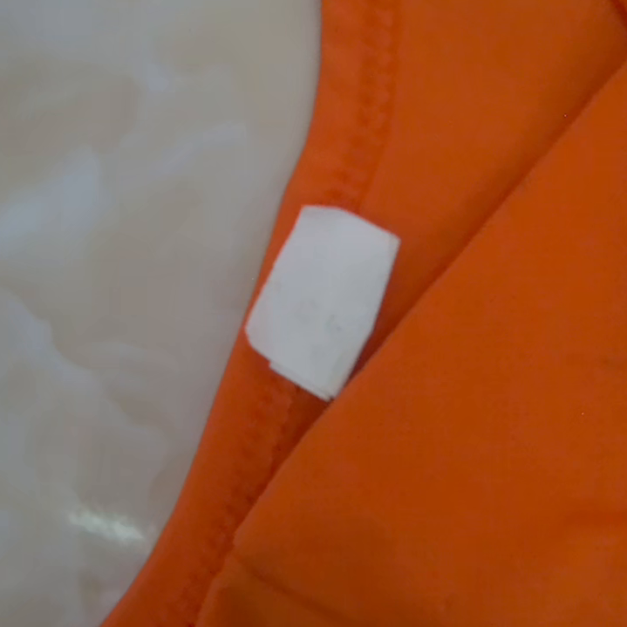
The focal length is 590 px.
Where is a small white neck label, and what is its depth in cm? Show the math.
Pixel: (310, 323)
Edges: (284, 376), (360, 218)
Apparent size = sqrt((360 - 284)**2 + (376 - 218)**2) = 175 px
Real size ~ 2.7 cm
Depth = focal length * real size / apparent size = 590 * 2.7 / 175 = 9.1 cm
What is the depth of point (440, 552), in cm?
9.3
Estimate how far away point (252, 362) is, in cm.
9.6
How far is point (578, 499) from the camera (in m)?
0.093
